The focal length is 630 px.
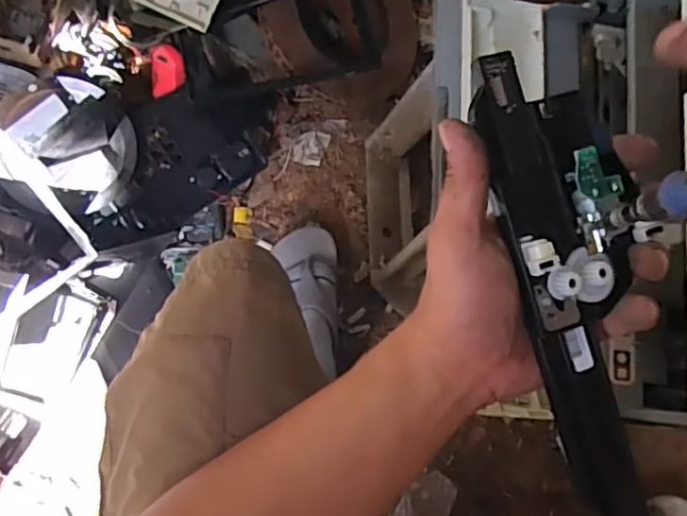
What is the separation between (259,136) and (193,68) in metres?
0.133

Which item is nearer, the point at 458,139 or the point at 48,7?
the point at 458,139

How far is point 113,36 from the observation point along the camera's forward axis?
832 mm

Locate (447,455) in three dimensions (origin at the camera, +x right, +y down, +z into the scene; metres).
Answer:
(0.132, 0.251, 0.808)

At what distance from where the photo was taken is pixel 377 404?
0.953 feet

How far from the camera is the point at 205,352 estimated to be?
1.099 feet

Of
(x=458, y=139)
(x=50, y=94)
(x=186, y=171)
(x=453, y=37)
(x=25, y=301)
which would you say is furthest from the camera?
(x=186, y=171)

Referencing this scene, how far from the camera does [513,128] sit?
29.6cm

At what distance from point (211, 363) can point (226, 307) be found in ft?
0.109

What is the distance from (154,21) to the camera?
0.707m

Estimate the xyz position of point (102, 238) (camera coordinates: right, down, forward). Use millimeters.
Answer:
(-314, -25, 809)

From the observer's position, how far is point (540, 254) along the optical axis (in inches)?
10.93

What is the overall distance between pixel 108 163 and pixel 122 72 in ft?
0.494

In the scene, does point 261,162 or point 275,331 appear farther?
point 261,162

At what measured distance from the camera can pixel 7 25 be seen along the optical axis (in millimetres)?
800

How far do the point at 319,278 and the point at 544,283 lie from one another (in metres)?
0.540

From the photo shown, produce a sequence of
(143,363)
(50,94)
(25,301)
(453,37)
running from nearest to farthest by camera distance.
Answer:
(143,363) → (453,37) → (25,301) → (50,94)

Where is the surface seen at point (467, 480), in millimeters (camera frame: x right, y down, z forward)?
(156, 278, 798)

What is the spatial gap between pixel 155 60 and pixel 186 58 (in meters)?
0.098

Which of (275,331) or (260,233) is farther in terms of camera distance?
(260,233)

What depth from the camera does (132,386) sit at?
347 millimetres

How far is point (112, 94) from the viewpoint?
30.73 inches

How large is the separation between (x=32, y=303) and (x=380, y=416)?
506mm
